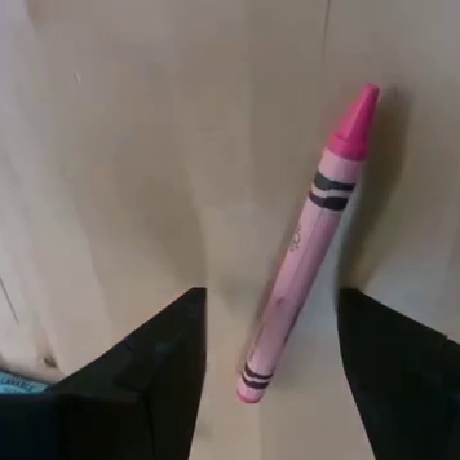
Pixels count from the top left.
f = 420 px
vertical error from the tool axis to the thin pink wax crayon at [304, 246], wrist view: 1 inch up.
